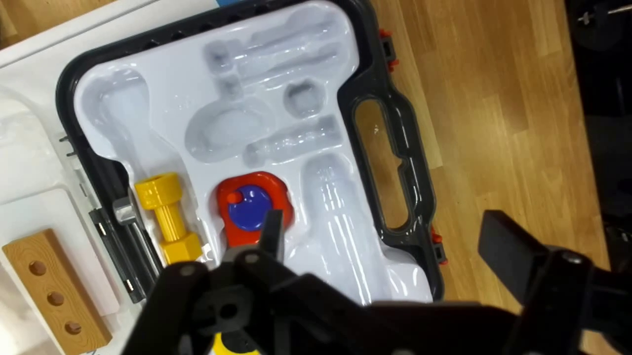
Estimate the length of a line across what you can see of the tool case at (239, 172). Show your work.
Physical span ≈ 23.6 cm
Edges: (100, 205), (418, 132)
Span in pixels = √((418 − 100)² + (205 − 132)²) = 326 px
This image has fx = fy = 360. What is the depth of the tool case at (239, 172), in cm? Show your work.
Depth = focal length × physical span ÷ span in pixels = 360 × 23.6 ÷ 326 = 26.1 cm
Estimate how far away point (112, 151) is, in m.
0.252
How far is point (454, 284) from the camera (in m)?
0.474
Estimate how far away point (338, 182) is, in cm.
28.1
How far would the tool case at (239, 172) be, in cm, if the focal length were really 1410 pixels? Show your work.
Depth = focal length × physical span ÷ span in pixels = 1410 × 23.6 ÷ 326 = 102.1 cm
